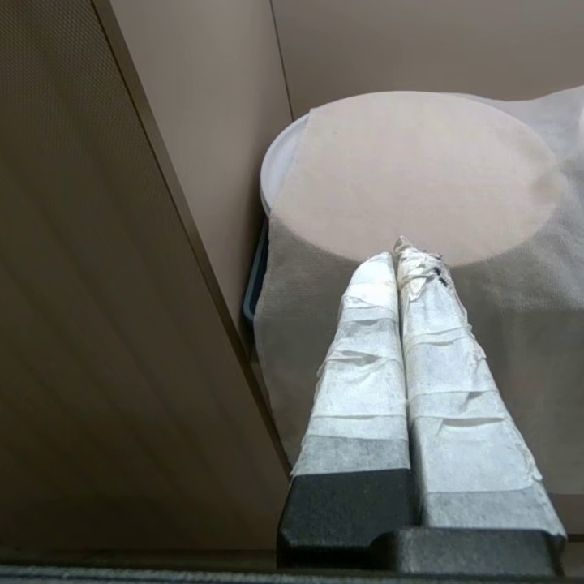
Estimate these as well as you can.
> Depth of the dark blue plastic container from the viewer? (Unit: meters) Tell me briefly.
Around 0.383 metres.
